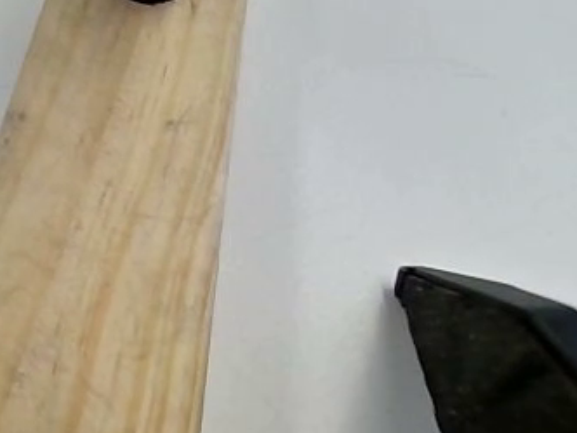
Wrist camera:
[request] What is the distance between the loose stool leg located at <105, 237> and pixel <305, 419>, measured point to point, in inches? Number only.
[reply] 1.9
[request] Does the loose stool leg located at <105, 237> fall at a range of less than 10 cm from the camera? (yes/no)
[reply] yes
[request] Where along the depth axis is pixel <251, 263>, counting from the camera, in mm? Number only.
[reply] 105
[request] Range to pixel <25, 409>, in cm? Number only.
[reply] 6.3
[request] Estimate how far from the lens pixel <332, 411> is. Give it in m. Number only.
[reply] 0.096
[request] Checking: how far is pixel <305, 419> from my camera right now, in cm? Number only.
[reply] 9.4
